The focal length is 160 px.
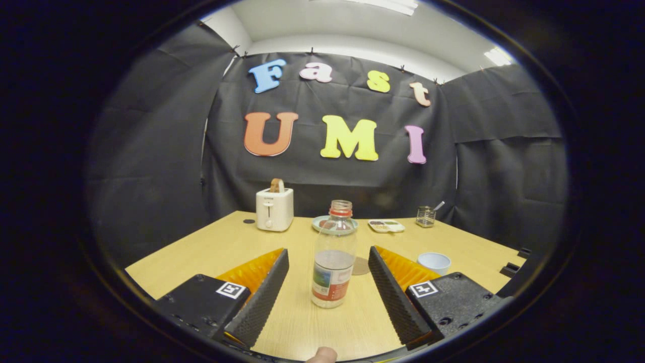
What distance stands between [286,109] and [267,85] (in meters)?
0.28

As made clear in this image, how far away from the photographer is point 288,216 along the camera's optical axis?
651 mm

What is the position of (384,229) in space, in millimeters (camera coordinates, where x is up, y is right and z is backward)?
(-199, 242, -640)

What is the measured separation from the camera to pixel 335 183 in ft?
2.94

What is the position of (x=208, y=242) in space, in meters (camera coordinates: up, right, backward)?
(-0.199, -0.377, -0.400)

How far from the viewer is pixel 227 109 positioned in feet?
2.58

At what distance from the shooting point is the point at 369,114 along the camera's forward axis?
93.8 centimetres

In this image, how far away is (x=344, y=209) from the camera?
8.25 inches

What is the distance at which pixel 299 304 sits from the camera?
217mm

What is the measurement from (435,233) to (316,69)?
1335 millimetres

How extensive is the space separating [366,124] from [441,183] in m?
0.73

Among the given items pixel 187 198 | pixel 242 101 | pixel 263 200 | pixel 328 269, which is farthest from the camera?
pixel 242 101

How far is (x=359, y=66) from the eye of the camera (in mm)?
909

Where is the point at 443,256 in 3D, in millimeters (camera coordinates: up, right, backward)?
(-161, 239, -247)

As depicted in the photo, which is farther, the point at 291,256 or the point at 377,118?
the point at 377,118

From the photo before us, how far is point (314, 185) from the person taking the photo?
2.882 ft

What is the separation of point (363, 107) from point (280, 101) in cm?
52.4

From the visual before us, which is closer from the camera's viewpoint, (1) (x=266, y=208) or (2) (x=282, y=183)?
(1) (x=266, y=208)

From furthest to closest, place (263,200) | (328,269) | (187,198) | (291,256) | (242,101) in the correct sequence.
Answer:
(242,101) → (187,198) → (263,200) → (291,256) → (328,269)

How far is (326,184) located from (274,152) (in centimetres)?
35.3

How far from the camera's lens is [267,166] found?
0.85 meters

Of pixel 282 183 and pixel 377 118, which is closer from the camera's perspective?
pixel 282 183

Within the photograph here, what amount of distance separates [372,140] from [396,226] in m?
0.58
